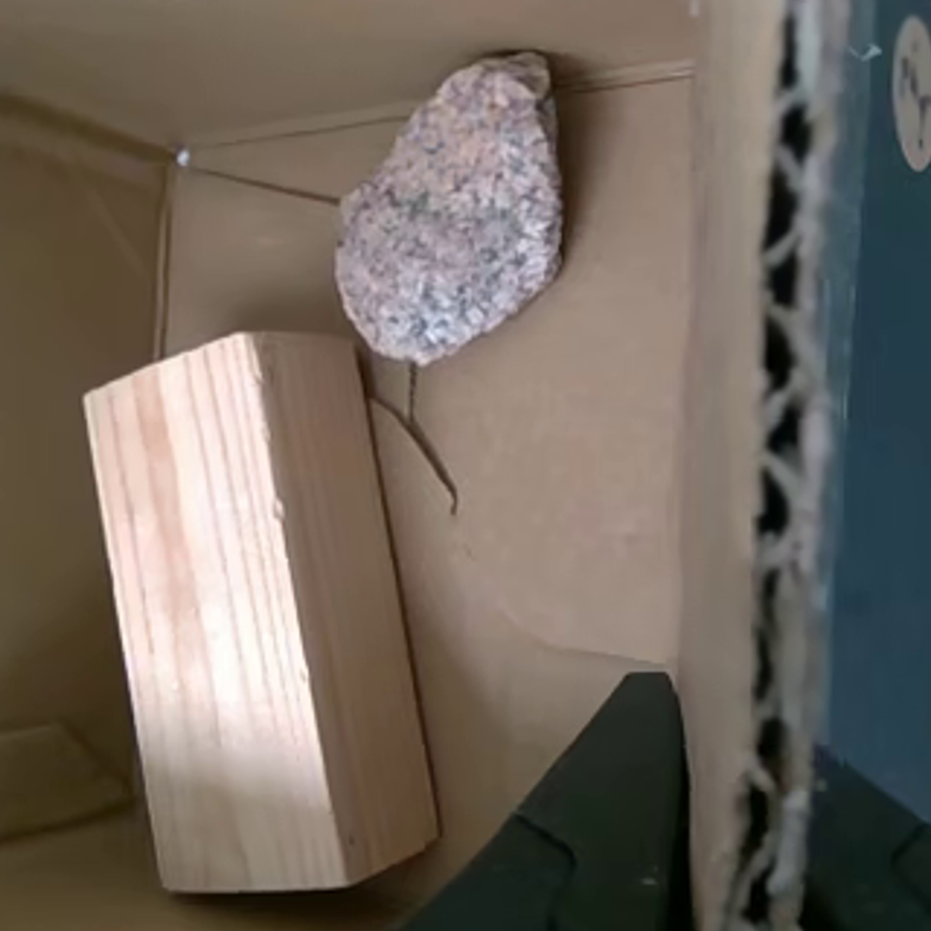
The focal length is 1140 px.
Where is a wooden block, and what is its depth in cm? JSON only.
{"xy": [283, 752], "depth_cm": 24.2}
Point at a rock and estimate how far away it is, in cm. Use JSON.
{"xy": [452, 237], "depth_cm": 23.7}
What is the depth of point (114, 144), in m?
0.295
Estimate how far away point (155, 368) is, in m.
0.257
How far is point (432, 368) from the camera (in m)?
0.264
